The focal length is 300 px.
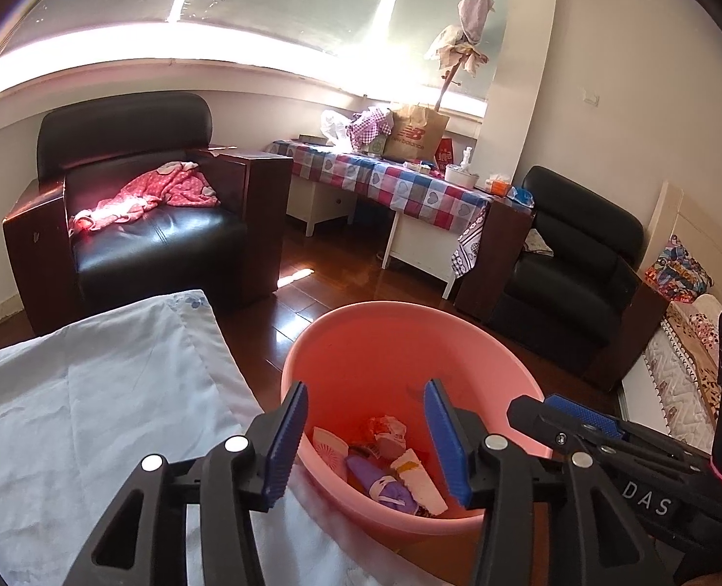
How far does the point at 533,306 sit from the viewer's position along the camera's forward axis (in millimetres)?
1108

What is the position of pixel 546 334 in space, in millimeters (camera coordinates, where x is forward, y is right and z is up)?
(1107, 799, -166)

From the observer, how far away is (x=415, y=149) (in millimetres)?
1540

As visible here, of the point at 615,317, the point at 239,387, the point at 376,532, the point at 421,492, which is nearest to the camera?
the point at 376,532

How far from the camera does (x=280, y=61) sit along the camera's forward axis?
1.27m

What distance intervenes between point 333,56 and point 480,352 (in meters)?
2.08

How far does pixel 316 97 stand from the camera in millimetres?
1654

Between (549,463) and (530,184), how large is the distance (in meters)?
1.72

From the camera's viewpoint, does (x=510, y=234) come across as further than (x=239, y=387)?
Yes

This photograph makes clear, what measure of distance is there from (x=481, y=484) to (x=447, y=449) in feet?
0.07

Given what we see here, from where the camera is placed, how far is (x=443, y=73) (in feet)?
4.96

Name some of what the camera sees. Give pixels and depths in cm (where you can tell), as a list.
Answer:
- armchair [146,215]: 75.5 cm
- bed [103,395]
- bucket [370,341]: 30.4 cm

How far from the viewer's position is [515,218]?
1.05 meters

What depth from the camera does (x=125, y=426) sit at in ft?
0.52

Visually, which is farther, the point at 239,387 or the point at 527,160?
the point at 527,160

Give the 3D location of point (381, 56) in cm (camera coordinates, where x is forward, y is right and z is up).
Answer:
(174.0, 14.1, 180.3)

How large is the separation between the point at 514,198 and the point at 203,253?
140.8cm

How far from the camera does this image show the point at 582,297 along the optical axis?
98.3cm
